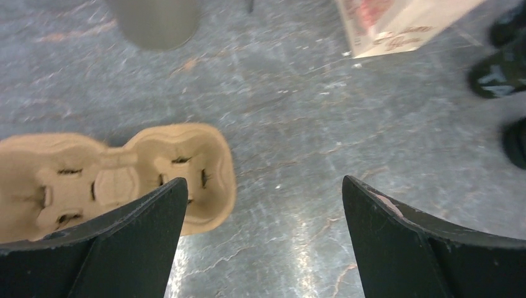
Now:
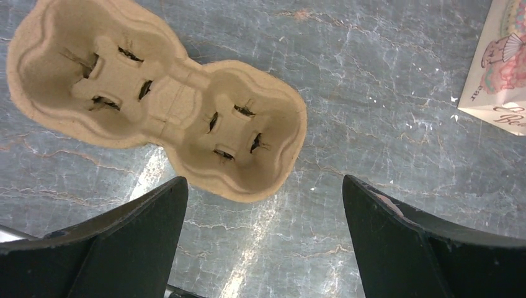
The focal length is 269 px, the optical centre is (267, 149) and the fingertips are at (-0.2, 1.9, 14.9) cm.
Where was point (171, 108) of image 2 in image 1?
[115, 191]
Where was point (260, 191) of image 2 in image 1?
[220, 212]
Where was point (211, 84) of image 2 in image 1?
[138, 156]
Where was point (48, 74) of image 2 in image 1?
[9, 222]
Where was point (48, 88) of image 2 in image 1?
[15, 232]
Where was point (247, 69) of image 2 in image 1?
[157, 130]
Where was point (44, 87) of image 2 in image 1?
[11, 233]
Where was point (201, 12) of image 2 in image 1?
[112, 107]
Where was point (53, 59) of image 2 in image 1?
[7, 208]
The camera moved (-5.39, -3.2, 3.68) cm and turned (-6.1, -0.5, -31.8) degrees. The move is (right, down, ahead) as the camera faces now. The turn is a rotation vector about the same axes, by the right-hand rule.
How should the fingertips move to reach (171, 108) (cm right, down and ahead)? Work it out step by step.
In image 1: (115, 191)
Lens distortion: small
With the camera's turn undone = (115, 191) rotated by (6.1, 0.5, 31.8) degrees = (126, 78)
Shift in x = 126 - 171 = -45 px
Pixels from centre = 126 - 267 = -141 px
Depth = (focal length * move right - pixels from centre * move ahead) / shift = (269 * (-5.39) - (-141) * 3.68) / (-45) = (-1449.91 - (-518.88)) / (-45) = -931.03 / (-45) = 20.7 cm
Right of the camera = (x - centre x) * depth / focal length = (171 - 267) * 20.7 / 269 = -7.4 cm
Down from the camera = (y - centre y) * depth / focal length = (108 - 149) * 20.7 / 269 = -3.2 cm
From the fingertips = (right, down, depth) - fingertips = (-7.4, -3.2, 20.7) - (-0.2, 1.9, 14.9) = (-7.2, -5.1, 5.8) cm
If I closed now, would that point be between the fingertips? no
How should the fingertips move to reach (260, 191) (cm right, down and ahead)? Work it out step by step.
In image 1: (220, 212)
Lens distortion: small
With the camera's turn undone = (220, 212) rotated by (6.1, 0.5, 31.8) degrees = (205, 151)
Shift in x = 205 - 260 = -55 px
Pixels from centre = 205 - 267 = -62 px
Depth = (focal length * move right - pixels from centre * move ahead) / shift = (269 * (-5.39) - (-62) * 3.68) / (-55) = (-1449.91 - (-228.16)) / (-55) = -1221.75 / (-55) = 22.2 cm
Right of the camera = (x - centre x) * depth / focal length = (260 - 267) * 22.2 / 269 = -0.6 cm
Down from the camera = (y - centre y) * depth / focal length = (191 - 149) * 22.2 / 269 = 3.5 cm
From the fingertips = (right, down, depth) - fingertips = (-0.6, 3.5, 22.2) - (-0.2, 1.9, 14.9) = (-0.4, 1.6, 7.3) cm
If I closed now, would that point be between the fingertips? no
